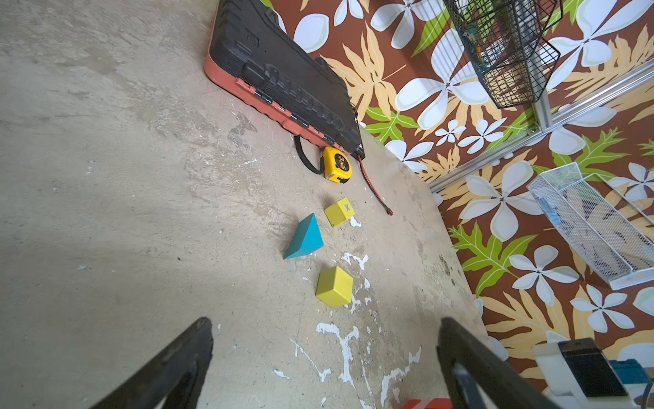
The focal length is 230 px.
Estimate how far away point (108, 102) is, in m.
0.198
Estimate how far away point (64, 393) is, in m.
0.121
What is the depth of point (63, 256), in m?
0.141
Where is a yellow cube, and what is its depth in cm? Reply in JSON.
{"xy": [335, 280], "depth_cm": 25.8}
